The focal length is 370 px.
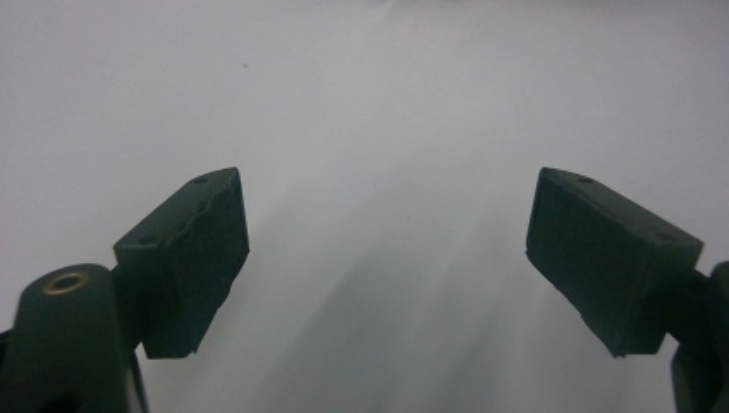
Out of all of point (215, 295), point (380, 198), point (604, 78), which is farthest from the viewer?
point (604, 78)

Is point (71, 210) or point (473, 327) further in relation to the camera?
point (71, 210)

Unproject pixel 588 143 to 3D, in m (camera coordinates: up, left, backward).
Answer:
(0.025, -0.089, -0.147)

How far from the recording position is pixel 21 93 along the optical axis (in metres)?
0.205

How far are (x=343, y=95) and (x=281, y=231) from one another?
0.248 feet

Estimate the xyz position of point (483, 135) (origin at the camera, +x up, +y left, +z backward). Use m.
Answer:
(0.030, -0.049, -0.155)

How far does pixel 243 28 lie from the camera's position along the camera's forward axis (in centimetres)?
21.8

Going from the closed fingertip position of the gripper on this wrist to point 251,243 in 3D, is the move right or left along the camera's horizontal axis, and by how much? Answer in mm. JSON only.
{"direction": "left", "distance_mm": 46}

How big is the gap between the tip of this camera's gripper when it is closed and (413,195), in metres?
0.037

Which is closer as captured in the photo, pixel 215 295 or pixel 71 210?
pixel 215 295

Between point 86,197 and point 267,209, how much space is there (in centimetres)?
8.2

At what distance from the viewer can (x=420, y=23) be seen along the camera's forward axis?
202 millimetres

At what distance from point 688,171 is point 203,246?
16.4 centimetres

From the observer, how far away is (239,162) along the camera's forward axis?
6.32 inches

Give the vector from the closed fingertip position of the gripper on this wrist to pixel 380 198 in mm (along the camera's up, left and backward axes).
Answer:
(-2, -1, -36)

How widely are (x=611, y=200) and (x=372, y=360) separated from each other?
0.252 feet

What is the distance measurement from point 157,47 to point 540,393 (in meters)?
0.251

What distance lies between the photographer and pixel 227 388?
112 mm

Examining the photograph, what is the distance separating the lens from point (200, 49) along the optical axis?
0.211m

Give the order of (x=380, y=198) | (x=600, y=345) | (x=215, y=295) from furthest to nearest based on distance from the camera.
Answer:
(x=380, y=198)
(x=600, y=345)
(x=215, y=295)

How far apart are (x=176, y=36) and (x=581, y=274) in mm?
242

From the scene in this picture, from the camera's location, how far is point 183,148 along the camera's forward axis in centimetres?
16.9

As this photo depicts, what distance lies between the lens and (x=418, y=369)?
109 millimetres

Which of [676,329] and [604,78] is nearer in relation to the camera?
[676,329]

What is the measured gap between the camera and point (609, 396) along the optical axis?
0.329 ft

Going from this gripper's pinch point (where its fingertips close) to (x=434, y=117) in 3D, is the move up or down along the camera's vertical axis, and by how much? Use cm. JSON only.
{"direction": "up", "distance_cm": 3.4}

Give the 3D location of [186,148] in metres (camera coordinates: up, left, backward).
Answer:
(0.026, 0.081, -0.169)
